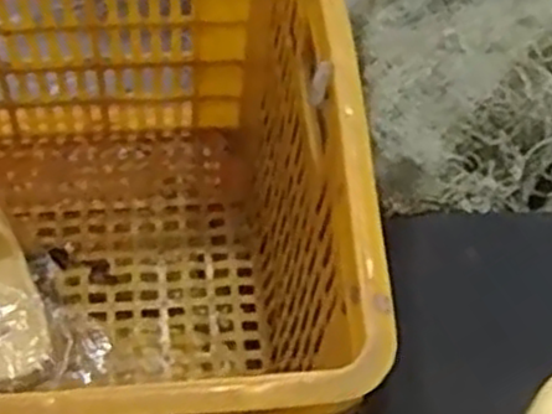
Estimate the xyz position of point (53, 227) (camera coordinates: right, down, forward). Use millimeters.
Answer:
(-233, 21, 914)

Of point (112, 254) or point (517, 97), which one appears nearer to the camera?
point (517, 97)

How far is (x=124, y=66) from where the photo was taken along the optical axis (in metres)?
0.886

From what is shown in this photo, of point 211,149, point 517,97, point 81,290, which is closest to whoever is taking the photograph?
point 517,97

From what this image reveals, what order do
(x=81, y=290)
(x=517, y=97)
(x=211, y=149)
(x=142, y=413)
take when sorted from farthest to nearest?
(x=211, y=149) → (x=81, y=290) → (x=517, y=97) → (x=142, y=413)

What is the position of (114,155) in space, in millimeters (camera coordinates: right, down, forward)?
(-181, -58, 984)

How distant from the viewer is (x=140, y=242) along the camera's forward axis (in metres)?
0.921

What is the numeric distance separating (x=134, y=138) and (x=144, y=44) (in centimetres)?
15.0

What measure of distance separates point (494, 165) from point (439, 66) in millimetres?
69

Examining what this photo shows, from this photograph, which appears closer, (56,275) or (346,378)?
(346,378)

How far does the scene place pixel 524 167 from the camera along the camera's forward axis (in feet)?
1.795

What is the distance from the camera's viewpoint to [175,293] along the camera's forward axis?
88.7 cm

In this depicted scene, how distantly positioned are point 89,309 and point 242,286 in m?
0.155

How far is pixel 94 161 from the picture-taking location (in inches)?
38.06

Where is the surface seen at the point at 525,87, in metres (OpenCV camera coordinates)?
(0.147, -0.070, 0.528)

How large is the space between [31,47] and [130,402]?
0.518m

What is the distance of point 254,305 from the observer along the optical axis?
884 mm

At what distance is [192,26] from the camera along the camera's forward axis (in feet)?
2.784

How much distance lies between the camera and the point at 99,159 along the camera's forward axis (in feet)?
3.197

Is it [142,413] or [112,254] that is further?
[112,254]

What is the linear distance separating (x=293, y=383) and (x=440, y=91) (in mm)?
209

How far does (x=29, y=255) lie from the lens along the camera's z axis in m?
0.893

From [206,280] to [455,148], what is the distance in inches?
16.37
